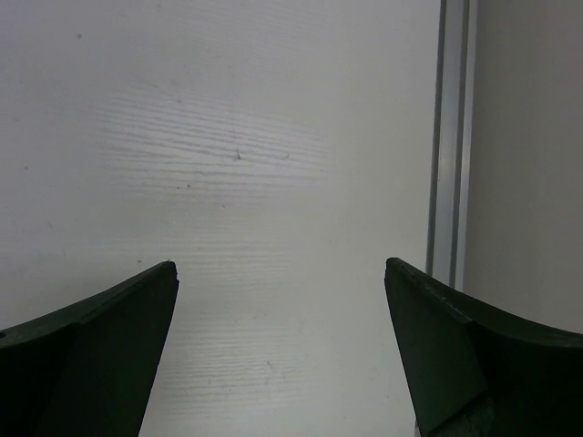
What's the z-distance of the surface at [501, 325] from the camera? about 0.078 meters
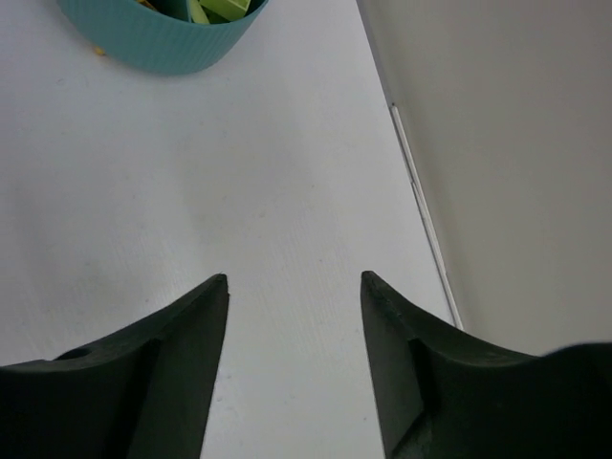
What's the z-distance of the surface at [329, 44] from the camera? about 0.418 meters
